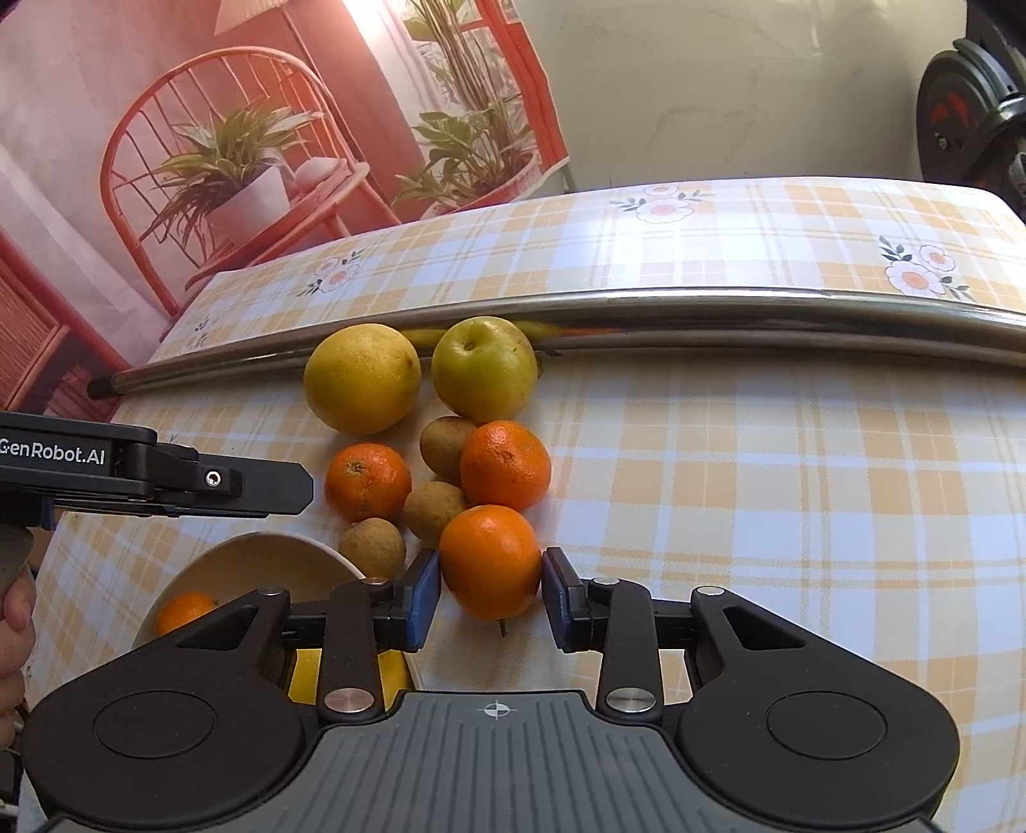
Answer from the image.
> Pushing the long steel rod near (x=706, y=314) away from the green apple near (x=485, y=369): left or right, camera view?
Right.
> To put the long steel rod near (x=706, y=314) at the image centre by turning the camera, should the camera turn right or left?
Right.
